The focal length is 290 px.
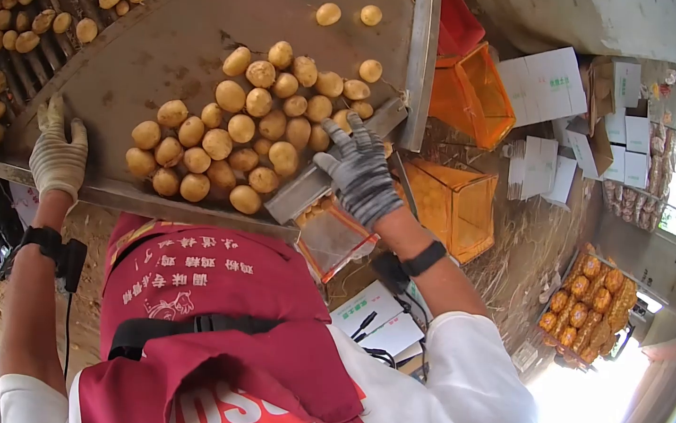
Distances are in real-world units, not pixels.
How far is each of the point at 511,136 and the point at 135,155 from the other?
6.384 feet

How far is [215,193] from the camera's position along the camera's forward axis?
0.403 m

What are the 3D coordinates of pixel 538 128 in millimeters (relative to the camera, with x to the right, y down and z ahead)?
(1305, -482, 1469)

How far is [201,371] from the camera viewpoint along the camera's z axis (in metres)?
0.167

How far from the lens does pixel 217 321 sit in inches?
9.16

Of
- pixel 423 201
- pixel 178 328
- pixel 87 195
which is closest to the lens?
pixel 178 328

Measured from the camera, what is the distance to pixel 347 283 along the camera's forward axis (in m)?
1.507

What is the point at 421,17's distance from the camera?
430 millimetres

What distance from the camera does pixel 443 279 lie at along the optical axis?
1.208ft

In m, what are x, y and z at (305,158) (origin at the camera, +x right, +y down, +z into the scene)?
(-0.055, -0.088, 0.477)

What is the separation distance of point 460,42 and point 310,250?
30.71 inches

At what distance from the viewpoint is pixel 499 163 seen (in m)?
1.630

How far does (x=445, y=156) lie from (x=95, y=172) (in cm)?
148.1

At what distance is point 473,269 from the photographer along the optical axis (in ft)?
6.015

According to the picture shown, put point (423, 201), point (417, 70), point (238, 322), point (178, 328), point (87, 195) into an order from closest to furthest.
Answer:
point (178, 328), point (238, 322), point (87, 195), point (417, 70), point (423, 201)

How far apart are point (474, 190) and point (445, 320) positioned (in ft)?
2.604

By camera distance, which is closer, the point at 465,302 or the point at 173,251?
the point at 173,251

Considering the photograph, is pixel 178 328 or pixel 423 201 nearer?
pixel 178 328

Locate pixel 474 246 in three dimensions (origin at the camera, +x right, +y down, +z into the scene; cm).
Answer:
(50.5, 13.2, 97.7)

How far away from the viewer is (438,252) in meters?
0.385

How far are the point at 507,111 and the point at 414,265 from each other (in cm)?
71.9

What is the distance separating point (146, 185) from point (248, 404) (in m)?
0.366

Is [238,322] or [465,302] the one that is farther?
[465,302]
